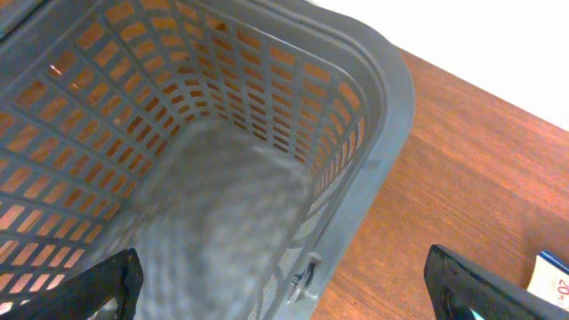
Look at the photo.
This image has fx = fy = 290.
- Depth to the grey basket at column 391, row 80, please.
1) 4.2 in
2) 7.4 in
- 2)
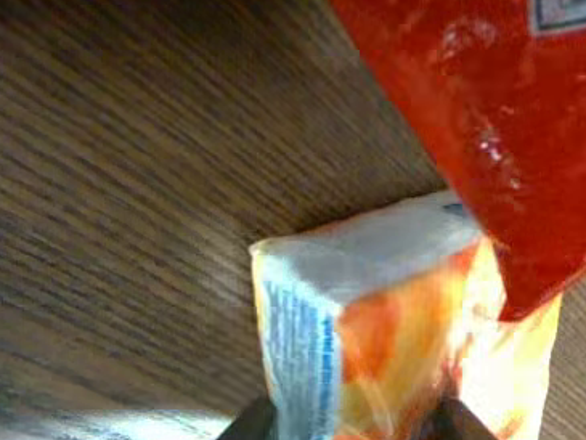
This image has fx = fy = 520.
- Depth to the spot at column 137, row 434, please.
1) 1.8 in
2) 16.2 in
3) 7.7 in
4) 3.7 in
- 4)
